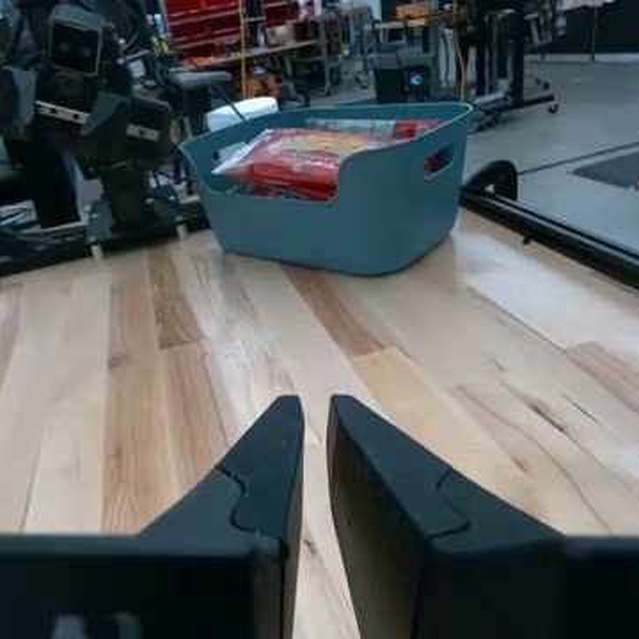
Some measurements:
(1) The basket at pixel (x=362, y=233) less wide than 7 in?
a: No b: Yes
Solution: a: No
(2) Let me know the depth of the basket at pixel (x=362, y=233).
a: 10.9 in b: 5.9 in c: 20.2 in
Solution: c: 20.2 in
